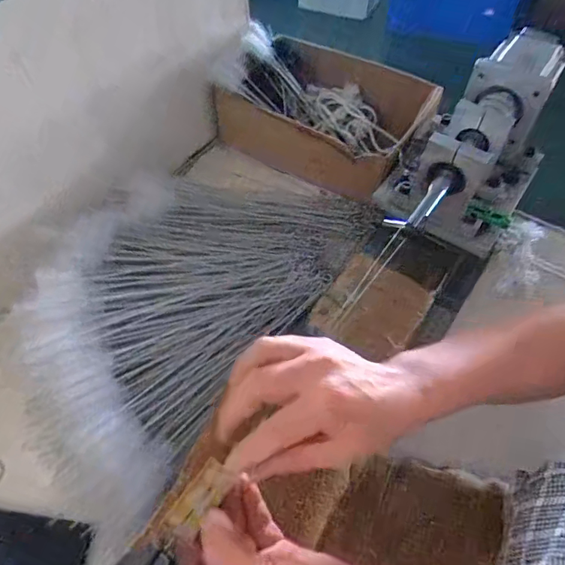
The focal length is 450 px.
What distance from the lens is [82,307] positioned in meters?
0.442

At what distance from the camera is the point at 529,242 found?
566 mm

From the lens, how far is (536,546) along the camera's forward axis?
0.266m

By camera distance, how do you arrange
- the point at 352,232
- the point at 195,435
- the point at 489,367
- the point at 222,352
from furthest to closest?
the point at 352,232 → the point at 222,352 → the point at 195,435 → the point at 489,367

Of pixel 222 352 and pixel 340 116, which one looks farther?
pixel 340 116

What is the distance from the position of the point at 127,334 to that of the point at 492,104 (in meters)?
0.453

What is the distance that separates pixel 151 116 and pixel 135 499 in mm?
504

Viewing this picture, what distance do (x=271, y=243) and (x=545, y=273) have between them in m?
0.336

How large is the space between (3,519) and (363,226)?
19.86 inches

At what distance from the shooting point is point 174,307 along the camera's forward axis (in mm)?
477

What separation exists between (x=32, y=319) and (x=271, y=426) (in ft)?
0.889

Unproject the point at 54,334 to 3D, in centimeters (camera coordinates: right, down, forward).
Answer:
(-20.8, 4.8, 41.1)

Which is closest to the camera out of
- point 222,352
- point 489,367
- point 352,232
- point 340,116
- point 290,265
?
point 489,367

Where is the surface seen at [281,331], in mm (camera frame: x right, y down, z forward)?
(-1, 52, 485)

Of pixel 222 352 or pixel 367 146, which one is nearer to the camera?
pixel 222 352

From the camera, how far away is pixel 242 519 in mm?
307

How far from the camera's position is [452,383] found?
31.5 cm

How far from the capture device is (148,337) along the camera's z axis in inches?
17.59

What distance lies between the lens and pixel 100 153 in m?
0.635

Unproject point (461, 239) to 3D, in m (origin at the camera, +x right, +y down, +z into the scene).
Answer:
(0.202, -0.049, 0.515)

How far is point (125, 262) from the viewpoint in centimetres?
50.6

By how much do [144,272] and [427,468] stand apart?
354mm

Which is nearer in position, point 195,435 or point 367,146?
point 195,435
